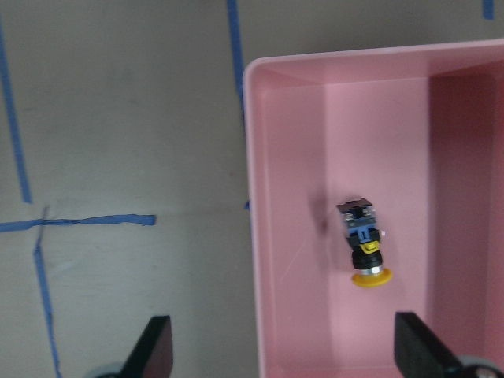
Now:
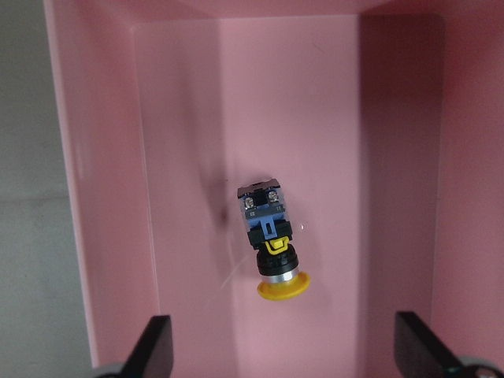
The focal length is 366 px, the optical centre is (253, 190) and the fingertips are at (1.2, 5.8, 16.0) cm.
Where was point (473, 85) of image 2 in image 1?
out of view
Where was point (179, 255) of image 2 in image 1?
[290, 255]
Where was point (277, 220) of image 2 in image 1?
[369, 229]
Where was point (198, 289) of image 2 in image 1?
[303, 280]
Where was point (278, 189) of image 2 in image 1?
[370, 206]
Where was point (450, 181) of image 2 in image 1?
[500, 202]
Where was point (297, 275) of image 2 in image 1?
[382, 269]
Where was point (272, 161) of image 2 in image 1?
[362, 185]
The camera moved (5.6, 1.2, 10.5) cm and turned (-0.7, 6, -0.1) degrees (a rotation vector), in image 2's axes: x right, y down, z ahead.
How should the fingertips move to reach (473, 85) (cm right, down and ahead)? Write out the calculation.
Match in image 1: out of view, so can't triangulate
Depth ≈ 23.9 cm
Right of the camera = (x - centre x) × depth / focal length = (473 - 253) × 23.9 / 366 = 14.4 cm
Down from the camera = (y - centre y) × depth / focal length = (85 - 190) × 23.9 / 366 = -6.9 cm
Offset = (right, down, depth) - fingertips = (14.4, -6.9, 23.9) - (1.2, 5.8, 16.0) = (13.2, -12.7, 7.9) cm
Is that point where the fingertips would close? no
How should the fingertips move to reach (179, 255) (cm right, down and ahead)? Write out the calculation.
Match in image 1: (290, 255)
Lens distortion: small
Without the rotation = (290, 255) rotated by (0.7, -6, 0.1) degrees = (251, 250)
Disparity in x = 251 - 179 = 72 px
Pixels from centre = 251 - 253 = -2 px
Depth = (focal length × move right - pixels from centre × move ahead) / disparity = (366 × 5.6 - (-2) × 10.5) / 72 = (2049.6 - (-21)) / 72 = 2070.6 / 72 = 28.8 cm
Right of the camera = (x - centre x) × depth / focal length = (179 - 253) × 28.8 / 366 = -5.8 cm
Down from the camera = (y - centre y) × depth / focal length = (255 - 190) × 28.8 / 366 = 5.1 cm
Offset = (right, down, depth) - fingertips = (-5.8, 5.1, 28.8) - (1.2, 5.8, 16.0) = (-7.0, -0.7, 12.8) cm
Is that point where the fingertips would close? no
